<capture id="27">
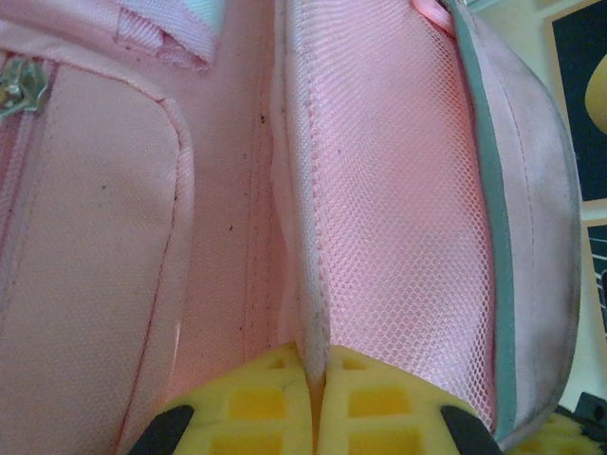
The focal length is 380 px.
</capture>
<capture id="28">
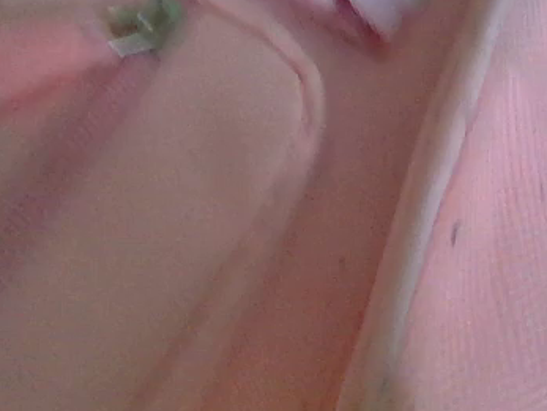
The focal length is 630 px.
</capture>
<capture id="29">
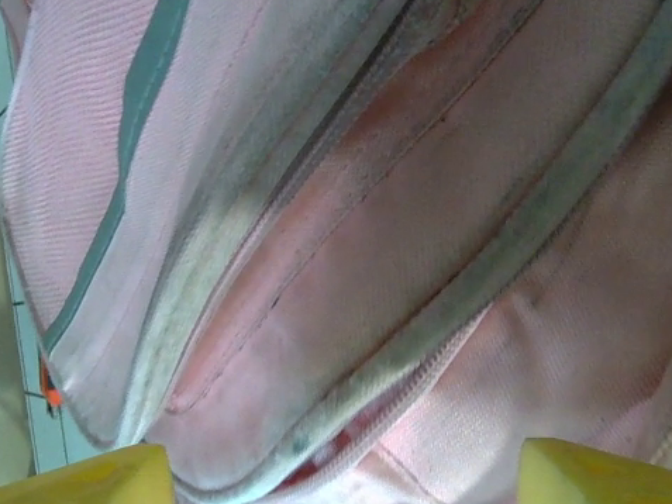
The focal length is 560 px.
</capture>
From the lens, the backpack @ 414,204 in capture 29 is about 10.6 cm away.
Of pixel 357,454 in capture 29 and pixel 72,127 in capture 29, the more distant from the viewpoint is pixel 72,127 in capture 29.
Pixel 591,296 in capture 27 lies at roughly 60.8 cm from the camera.
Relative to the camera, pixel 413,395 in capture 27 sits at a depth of 6.8 cm.
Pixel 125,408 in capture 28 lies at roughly 11.1 cm from the camera.
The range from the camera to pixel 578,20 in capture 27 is 60.5 cm.
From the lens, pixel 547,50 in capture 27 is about 63.3 cm away.
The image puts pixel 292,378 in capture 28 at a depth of 11.1 cm.
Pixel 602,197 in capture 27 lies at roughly 59.4 cm from the camera.
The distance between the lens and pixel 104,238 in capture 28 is 11.8 cm.
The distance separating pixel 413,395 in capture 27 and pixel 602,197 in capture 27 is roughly 70.5 cm.
